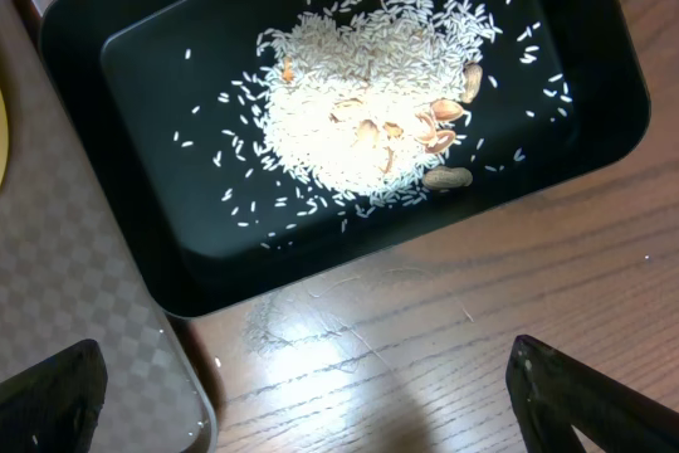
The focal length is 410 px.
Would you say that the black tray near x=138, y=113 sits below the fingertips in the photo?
No.
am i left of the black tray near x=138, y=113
No
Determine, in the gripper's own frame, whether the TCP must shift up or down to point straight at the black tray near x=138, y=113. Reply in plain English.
In the tool frame, the vertical direction toward the black tray near x=138, y=113 is up.
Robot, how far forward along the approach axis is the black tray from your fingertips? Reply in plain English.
Counting only the direction the gripper points, the black tray is ahead of the jaw tips by 19.0 cm.
